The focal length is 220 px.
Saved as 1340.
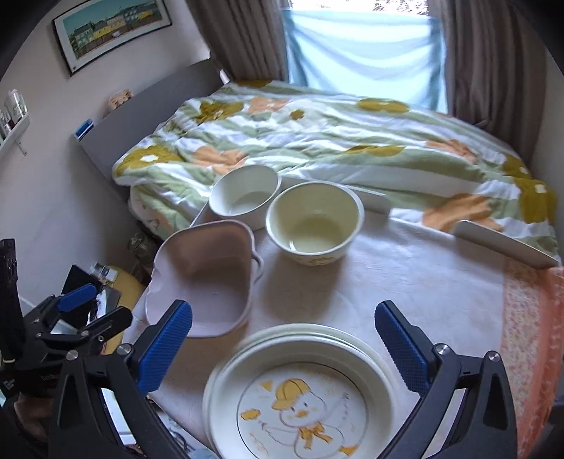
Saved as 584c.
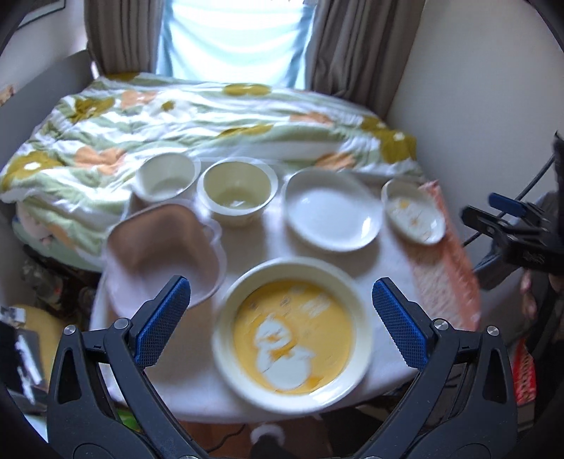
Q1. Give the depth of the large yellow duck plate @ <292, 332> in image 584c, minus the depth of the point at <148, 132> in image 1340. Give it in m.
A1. -0.631 m

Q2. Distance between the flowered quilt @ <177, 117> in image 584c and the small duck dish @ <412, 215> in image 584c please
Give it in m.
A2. 0.924 m

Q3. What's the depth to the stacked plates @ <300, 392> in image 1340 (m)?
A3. 0.169 m

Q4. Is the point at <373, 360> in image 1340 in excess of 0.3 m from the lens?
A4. No

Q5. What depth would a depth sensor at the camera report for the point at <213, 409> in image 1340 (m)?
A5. 0.153 m

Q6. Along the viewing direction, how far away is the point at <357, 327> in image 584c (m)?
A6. 0.251 m

